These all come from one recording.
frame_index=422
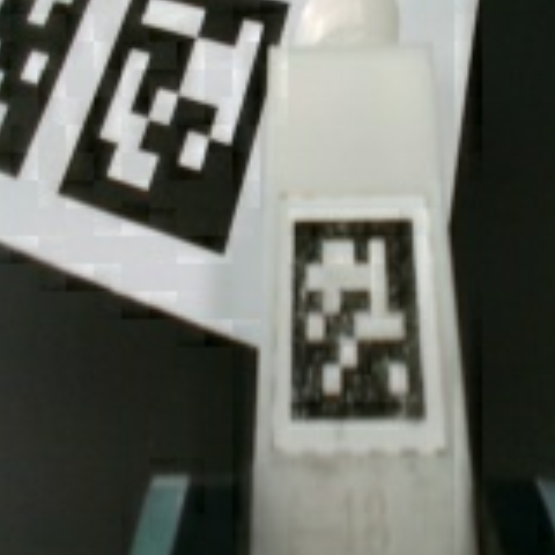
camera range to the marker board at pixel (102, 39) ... 16.4 centimeters
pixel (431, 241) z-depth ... 8.5 centimeters
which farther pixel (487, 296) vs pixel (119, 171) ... Pixel (119, 171)
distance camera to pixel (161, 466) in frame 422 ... 12.0 centimeters
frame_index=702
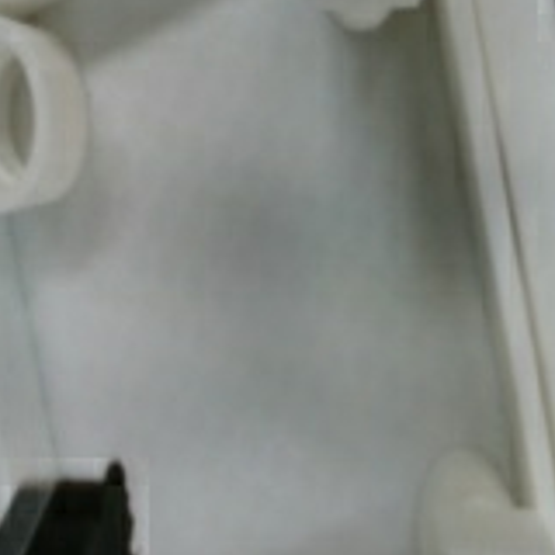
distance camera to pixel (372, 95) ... 17.4 centimeters
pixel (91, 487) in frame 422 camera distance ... 12.2 centimeters
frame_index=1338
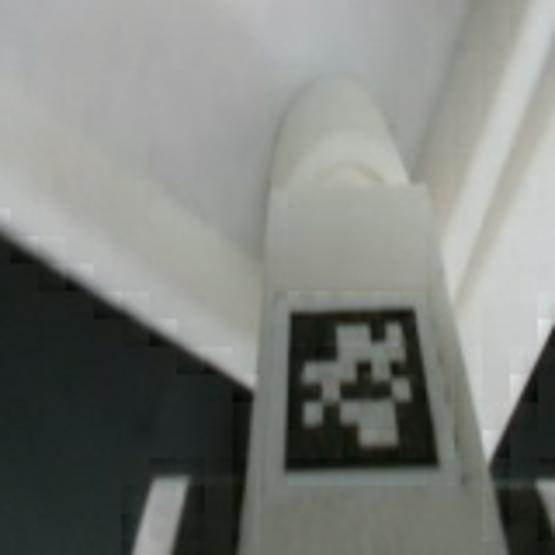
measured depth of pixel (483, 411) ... 13.1 centimeters
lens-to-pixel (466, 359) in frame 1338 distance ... 12.7 centimeters
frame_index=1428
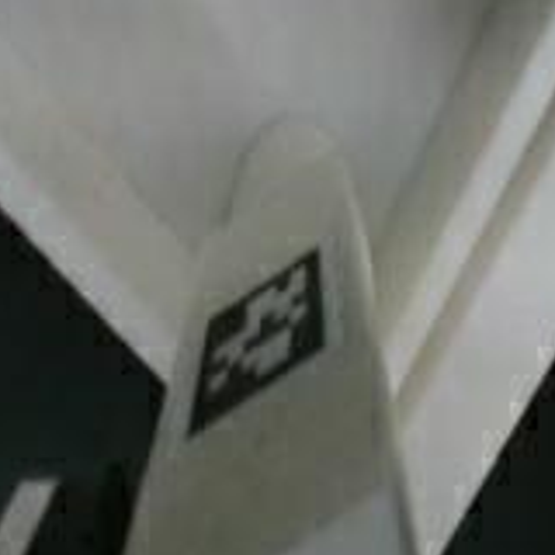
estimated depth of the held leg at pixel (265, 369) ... 7.8 centimeters
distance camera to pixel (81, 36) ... 13.2 centimeters
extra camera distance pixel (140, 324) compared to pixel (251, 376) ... 4.1 centimeters
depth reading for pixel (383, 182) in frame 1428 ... 13.9 centimeters
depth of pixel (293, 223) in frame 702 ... 18.1 centimeters
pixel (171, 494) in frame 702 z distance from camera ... 19.6 centimeters
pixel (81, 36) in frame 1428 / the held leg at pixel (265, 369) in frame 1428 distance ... 8.0 centimeters
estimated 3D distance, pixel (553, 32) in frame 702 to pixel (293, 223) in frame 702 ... 8.4 centimeters
